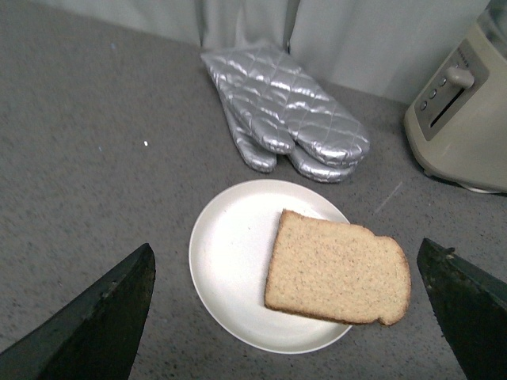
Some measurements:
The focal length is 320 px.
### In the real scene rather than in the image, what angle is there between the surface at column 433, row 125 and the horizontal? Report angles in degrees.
90

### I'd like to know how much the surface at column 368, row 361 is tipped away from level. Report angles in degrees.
0

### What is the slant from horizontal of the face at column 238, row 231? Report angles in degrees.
2

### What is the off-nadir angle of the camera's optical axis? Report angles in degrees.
40

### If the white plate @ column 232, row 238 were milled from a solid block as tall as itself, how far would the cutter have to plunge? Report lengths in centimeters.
1.5

